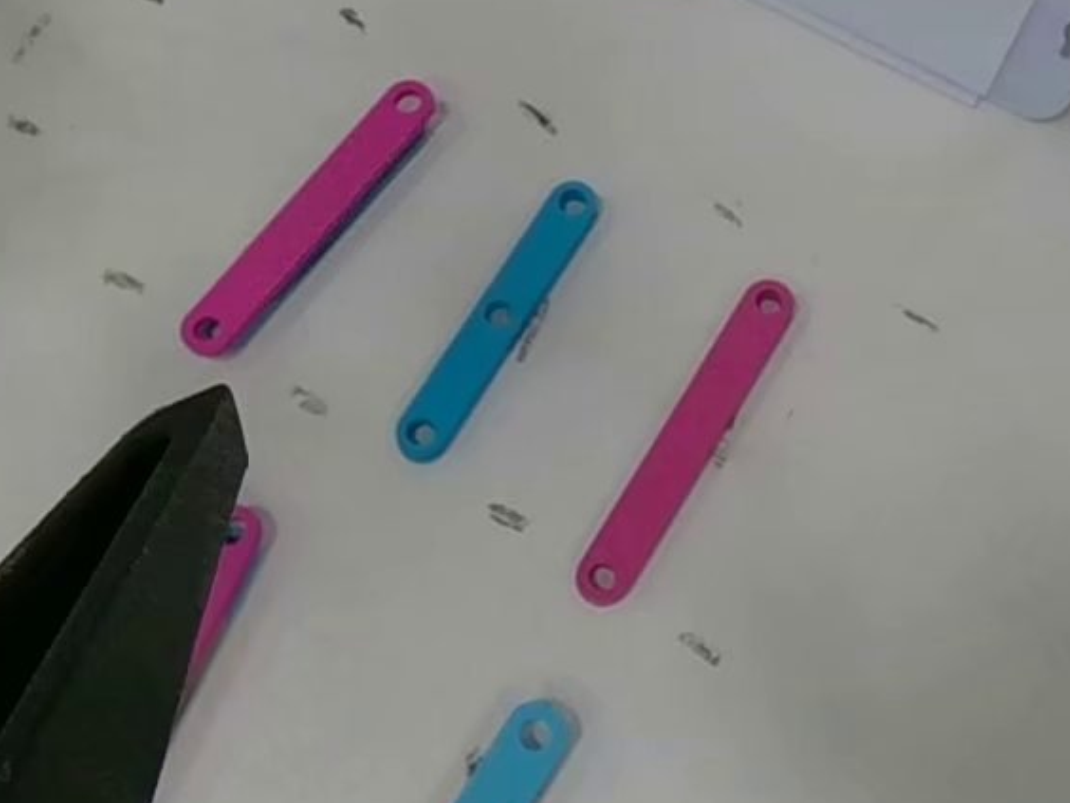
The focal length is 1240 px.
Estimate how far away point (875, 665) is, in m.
0.390
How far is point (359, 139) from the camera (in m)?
0.454
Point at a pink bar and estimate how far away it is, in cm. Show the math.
Pixel: (710, 405)
Opposite edges: (590, 601), (782, 284)
Apparent size = √((782 - 590)² + (601 - 284)²) = 371 px
Actual size ≈ 12.9 cm
Distance = focal length · actual size / apparent size = 1240 · 12.9 / 371 = 43.1 cm
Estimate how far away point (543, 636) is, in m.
0.398
